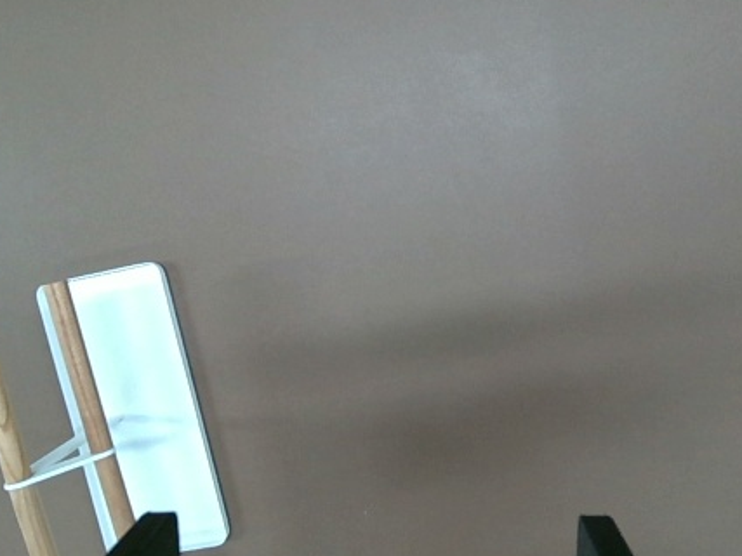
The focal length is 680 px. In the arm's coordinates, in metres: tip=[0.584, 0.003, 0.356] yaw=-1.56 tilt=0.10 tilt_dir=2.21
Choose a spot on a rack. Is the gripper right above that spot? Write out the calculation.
Rack: at (91, 395)
Going straight down, the gripper lands at: (446, 288)
Error right in the picture ≈ -0.230 m
Error up in the picture ≈ -0.052 m
Picture right, in the arm's axes = (cos(yaw), sin(yaw)) = (cos(-1.56), sin(-1.56)) = (0.011, -1.000)
Picture up, in the arm's axes = (-sin(yaw), cos(yaw)) = (1.000, 0.011)
Move = error right * picture right + error up * picture up = -0.230 * (0.011, -1.000) + (-0.052) * (1.000, 0.011) = (-0.055, 0.229) m
New position = tip + move = (0.584, 0.003) + (-0.055, 0.229) = (0.529, 0.232) m
Length of the move = sqrt((-0.055)^2 + 0.229^2) = 0.236 m
Lined up (within 0.02 m)? 0.236 >= 0.02, so no
